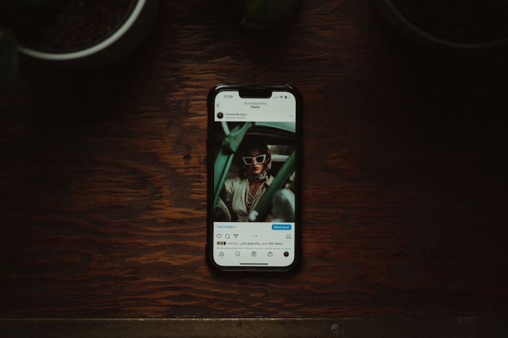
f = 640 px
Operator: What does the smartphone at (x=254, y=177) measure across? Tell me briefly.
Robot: Around 7.5 cm, I'd say.
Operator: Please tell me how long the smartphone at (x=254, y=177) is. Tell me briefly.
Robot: 15.1 cm, roughly.
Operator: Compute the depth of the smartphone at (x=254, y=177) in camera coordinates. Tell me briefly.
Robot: The camera is 52.6 cm from the smartphone at (x=254, y=177).
